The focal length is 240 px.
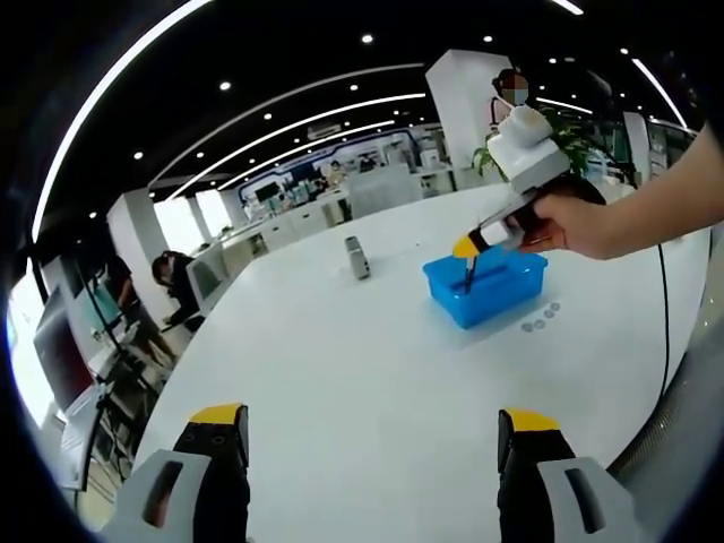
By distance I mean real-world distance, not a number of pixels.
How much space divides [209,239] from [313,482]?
5.76 metres

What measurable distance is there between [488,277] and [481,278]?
13 mm

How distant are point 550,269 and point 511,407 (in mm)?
287

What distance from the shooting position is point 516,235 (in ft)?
0.69

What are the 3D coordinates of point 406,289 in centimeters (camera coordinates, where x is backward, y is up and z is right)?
(-43.3, 1.0, 5.7)

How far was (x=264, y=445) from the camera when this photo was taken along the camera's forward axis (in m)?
0.22

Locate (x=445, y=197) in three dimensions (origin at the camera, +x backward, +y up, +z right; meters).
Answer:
(-1.024, 0.456, 0.328)

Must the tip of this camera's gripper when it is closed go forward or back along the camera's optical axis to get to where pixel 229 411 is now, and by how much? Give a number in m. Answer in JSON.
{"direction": "back", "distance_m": 0.031}

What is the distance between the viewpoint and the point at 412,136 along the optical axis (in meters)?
4.62

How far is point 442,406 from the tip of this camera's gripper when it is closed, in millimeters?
133

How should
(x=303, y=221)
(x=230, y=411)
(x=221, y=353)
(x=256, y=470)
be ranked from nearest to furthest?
(x=230, y=411), (x=256, y=470), (x=221, y=353), (x=303, y=221)

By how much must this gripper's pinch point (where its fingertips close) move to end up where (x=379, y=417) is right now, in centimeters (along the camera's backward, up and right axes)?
(-11.2, -7.1, 0.1)

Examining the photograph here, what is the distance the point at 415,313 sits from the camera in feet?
1.19

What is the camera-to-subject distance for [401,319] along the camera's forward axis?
0.36 m

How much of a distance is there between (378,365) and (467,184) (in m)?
3.71

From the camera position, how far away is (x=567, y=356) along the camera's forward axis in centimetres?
20.2

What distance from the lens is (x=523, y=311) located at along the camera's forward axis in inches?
11.43

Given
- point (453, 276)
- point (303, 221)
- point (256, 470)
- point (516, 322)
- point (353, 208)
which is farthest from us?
point (303, 221)

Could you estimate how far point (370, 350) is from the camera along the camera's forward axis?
32.4 cm

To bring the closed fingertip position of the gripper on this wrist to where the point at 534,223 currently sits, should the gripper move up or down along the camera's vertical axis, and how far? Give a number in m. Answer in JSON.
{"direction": "up", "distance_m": 0.132}

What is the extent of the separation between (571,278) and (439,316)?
0.25 meters

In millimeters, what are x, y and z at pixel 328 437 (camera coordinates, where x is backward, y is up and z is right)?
(-220, -153, -50)

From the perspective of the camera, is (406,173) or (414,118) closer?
(406,173)

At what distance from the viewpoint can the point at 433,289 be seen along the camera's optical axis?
356 mm

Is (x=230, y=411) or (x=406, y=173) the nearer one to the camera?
(x=230, y=411)

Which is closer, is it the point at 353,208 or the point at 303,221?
the point at 353,208

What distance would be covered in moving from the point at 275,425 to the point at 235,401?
0.10 m
